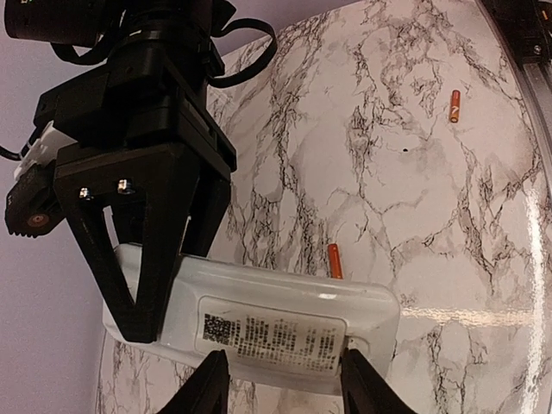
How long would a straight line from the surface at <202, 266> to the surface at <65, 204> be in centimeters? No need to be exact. About 7 centimetres
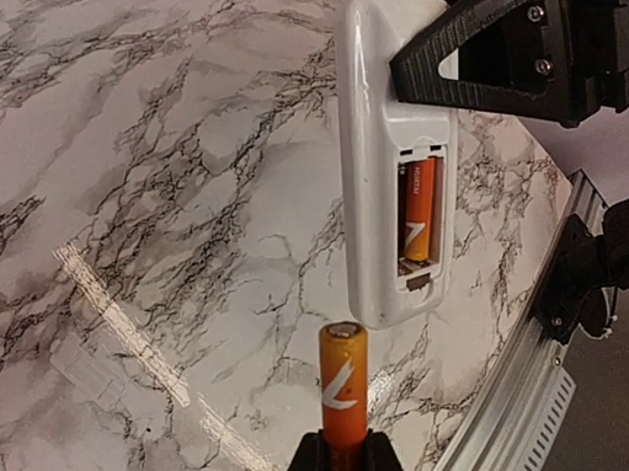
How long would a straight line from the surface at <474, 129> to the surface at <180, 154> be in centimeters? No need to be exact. About 37 centimetres
